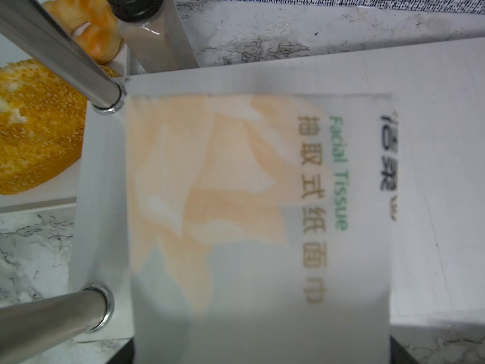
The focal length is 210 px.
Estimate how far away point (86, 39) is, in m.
0.24
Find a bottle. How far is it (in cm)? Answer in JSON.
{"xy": [151, 29], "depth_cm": 17.6}
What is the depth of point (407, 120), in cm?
15.9
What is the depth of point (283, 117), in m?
0.06
